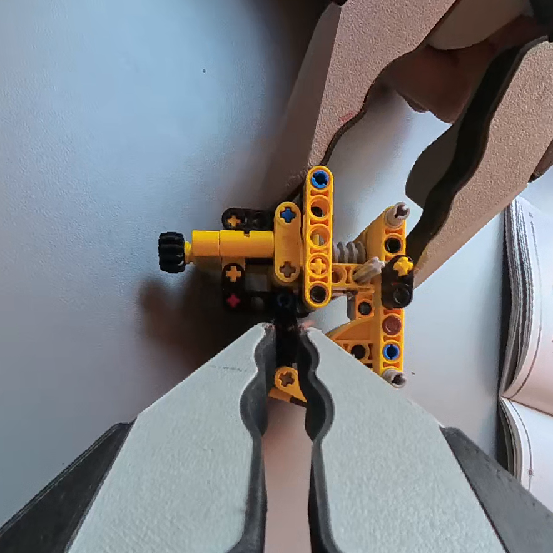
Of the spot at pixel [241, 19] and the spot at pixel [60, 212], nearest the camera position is the spot at pixel [60, 212].
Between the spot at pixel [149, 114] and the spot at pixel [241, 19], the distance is 2.8 inches.
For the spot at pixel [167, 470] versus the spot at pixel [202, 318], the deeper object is the spot at pixel [202, 318].
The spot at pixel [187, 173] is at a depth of 8.0 inches.
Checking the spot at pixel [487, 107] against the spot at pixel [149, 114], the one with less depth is the spot at pixel [487, 107].
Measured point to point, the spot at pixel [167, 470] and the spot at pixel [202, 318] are 4.1 inches apart.
